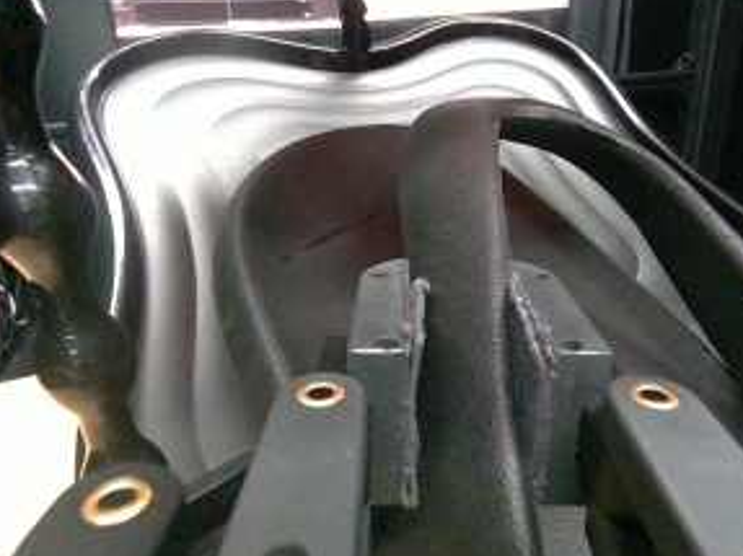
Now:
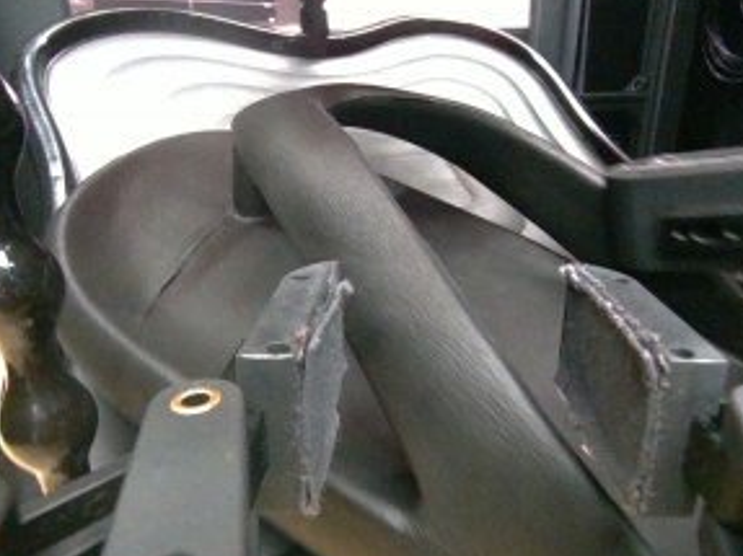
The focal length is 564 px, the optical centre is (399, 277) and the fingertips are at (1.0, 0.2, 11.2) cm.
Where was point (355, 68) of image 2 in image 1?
[398, 80]
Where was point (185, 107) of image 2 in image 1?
[232, 130]
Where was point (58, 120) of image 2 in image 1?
[112, 151]
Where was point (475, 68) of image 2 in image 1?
[519, 72]
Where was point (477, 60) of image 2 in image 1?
[522, 63]
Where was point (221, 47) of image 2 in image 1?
[265, 67]
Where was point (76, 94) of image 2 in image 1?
[130, 123]
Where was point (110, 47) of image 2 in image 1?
[160, 74]
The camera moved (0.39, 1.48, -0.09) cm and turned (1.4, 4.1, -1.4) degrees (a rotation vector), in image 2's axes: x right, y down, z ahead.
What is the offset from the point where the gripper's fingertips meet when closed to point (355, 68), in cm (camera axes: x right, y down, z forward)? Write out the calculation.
In image 1: (398, 80)
Lens distortion: small
Corrected for the turn = (398, 80) rotated by (-1.4, -4.1, 1.4) degrees = (362, 94)
Shift in y = 94 - 68 = 26 px
Pixels from centre = 94 - 277 = -183 px
Depth = (focal length · move down - pixels from centre · move ahead) / shift = (564 · 1.48 - (-183) · (-0.09)) / 26 = (834.72 - 16.47) / 26 = 818.25 / 26 = 31.5 cm
Right of the camera = (x - centre x) · depth / focal length = (355 - 399) · 31.5 / 564 = -2.5 cm
Down from the camera = (y - centre y) · depth / focal length = (68 - 277) · 31.5 / 564 = -11.7 cm
Offset = (right, down, depth) - fingertips = (-2.5, -11.7, 31.5) - (1.0, 0.2, 11.2) = (-3.5, -11.9, 20.3) cm
Between the fingers? no
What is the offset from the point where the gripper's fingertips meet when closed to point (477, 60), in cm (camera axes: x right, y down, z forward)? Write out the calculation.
In image 1: (522, 63)
Lens distortion: small
Corrected for the turn = (522, 63) rotated by (-1.4, -4.1, 1.4) degrees = (484, 84)
Shift in y = 84 - 60 = 24 px
Pixels from centre = 84 - 277 = -193 px
Depth = (focal length · move down - pixels from centre · move ahead) / shift = (564 · 1.48 - (-193) · (-0.09)) / 24 = (834.72 - 17.37) / 24 = 817.35 / 24 = 34.1 cm
Right of the camera = (x - centre x) · depth / focal length = (477 - 399) · 34.1 / 564 = 4.7 cm
Down from the camera = (y - centre y) · depth / focal length = (60 - 277) · 34.1 / 564 = -13.1 cm
Offset = (right, down, depth) - fingertips = (4.7, -13.1, 34.1) - (1.0, 0.2, 11.2) = (3.7, -13.3, 22.9) cm
Between the fingers? no
